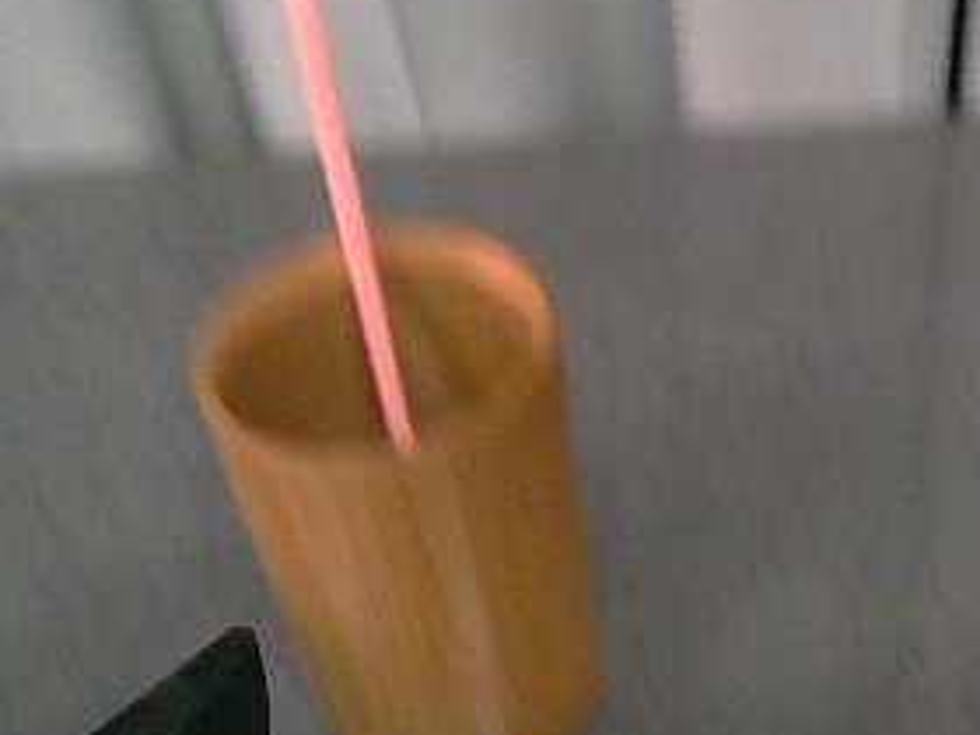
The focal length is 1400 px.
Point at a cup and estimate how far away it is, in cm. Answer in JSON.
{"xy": [432, 565], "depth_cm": 30.3}
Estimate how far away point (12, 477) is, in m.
0.465
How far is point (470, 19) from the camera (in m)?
0.590
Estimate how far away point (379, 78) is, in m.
0.597
